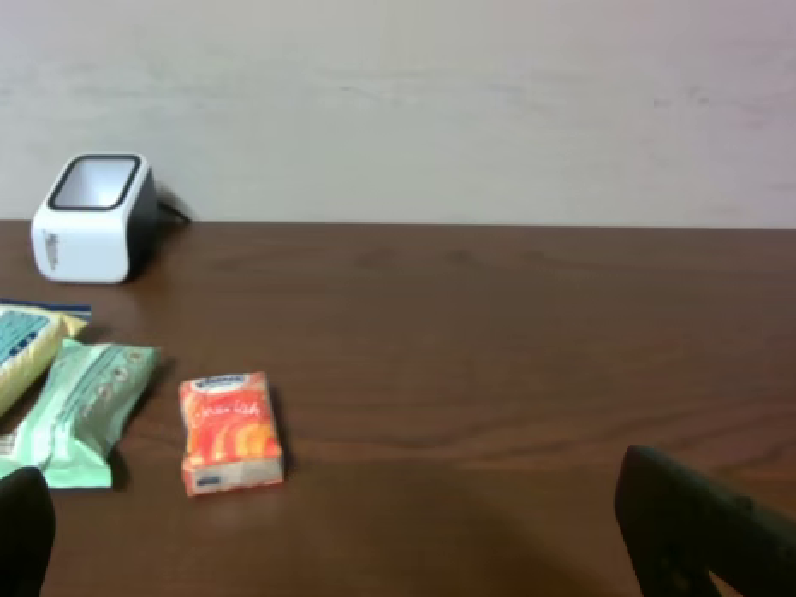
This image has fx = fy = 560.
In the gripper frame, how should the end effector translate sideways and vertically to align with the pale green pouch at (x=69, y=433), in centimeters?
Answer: left: 13.3 centimeters, then down: 11.2 centimeters
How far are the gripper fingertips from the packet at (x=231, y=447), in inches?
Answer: roughly 8.0 inches
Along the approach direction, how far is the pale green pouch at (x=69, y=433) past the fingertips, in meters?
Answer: roughly 0.165 meters
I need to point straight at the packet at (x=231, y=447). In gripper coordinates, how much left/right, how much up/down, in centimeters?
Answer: left: 4.7 centimeters, then down: 11.7 centimeters
